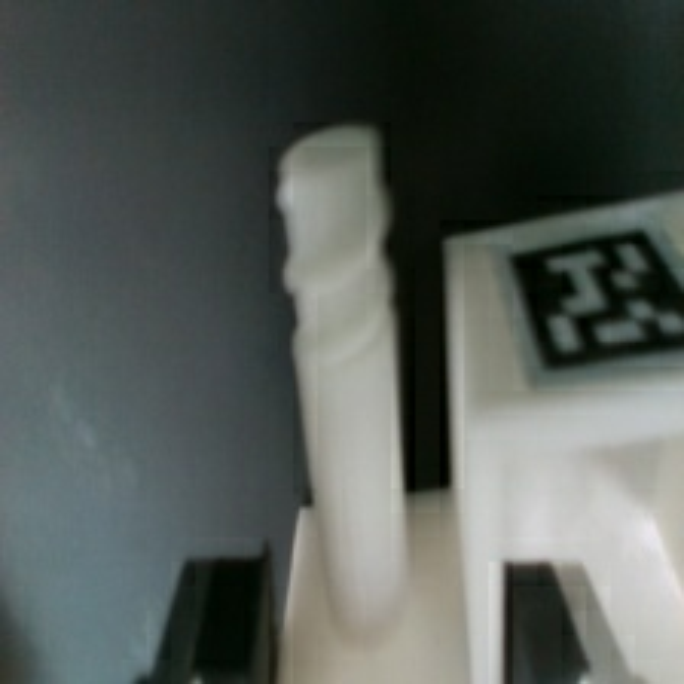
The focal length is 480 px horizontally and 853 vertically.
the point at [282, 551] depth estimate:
10 cm
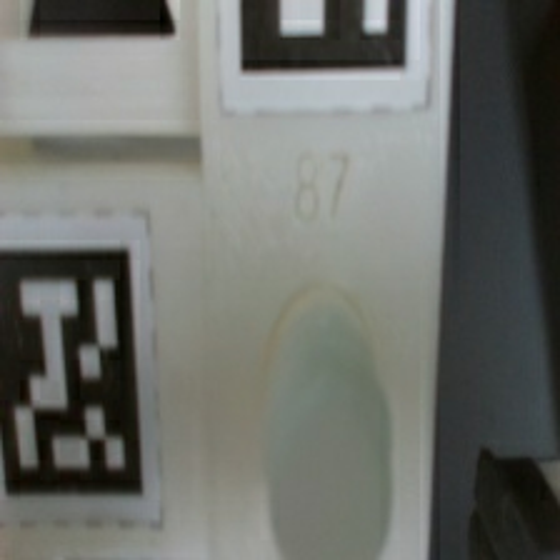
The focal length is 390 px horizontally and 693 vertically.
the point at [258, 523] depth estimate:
5 cm
